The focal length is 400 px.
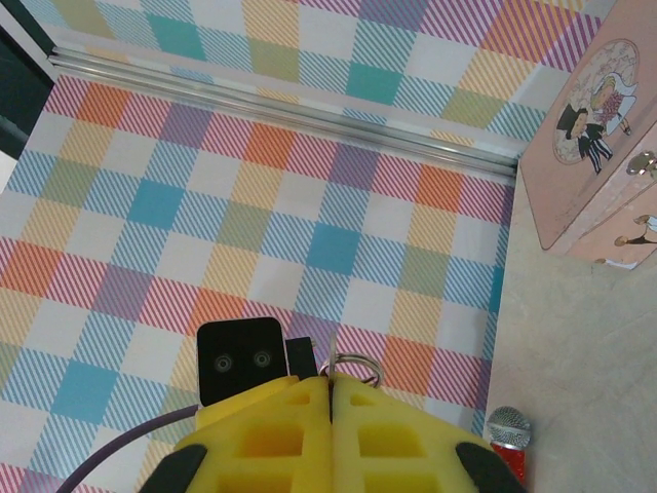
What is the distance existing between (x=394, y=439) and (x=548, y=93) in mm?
687

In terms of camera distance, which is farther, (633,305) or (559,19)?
(559,19)

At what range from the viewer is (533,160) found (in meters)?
0.484

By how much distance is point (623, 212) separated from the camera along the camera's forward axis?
353mm

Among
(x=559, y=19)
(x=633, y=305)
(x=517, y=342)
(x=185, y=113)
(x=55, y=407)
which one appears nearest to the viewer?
(x=633, y=305)

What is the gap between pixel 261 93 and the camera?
802mm

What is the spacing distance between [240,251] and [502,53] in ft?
1.739

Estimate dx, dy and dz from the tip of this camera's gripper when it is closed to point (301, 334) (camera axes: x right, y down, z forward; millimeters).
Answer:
(-41, 119, 627)

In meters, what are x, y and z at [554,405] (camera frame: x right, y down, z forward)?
(0.269, 0.183, 0.465)

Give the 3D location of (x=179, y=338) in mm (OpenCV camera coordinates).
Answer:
(-255, 160, 709)

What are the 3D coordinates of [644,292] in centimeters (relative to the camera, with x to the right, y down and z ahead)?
(30.3, 4.2, 37.8)

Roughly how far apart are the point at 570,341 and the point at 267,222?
0.524m

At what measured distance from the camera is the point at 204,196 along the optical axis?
0.780m

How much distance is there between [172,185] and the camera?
30.88 inches

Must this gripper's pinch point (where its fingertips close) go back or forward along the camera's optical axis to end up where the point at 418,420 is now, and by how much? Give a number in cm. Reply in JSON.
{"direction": "back", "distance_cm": 2.2}

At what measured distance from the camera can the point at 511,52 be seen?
0.561 meters

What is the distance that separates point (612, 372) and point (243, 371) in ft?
1.262

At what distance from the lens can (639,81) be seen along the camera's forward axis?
329 millimetres

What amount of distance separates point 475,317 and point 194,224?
0.553 metres

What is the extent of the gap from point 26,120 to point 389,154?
1988 mm

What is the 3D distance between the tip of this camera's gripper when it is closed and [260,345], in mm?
112

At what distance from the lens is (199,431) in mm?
67

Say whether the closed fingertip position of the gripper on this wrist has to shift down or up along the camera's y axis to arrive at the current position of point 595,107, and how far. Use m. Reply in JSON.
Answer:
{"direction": "up", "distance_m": 0.169}

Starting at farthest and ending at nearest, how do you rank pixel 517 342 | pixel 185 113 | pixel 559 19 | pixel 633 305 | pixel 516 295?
1. pixel 185 113
2. pixel 516 295
3. pixel 517 342
4. pixel 559 19
5. pixel 633 305

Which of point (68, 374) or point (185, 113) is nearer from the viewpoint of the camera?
point (68, 374)

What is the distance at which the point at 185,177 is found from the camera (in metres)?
0.790

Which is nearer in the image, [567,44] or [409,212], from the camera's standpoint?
[567,44]
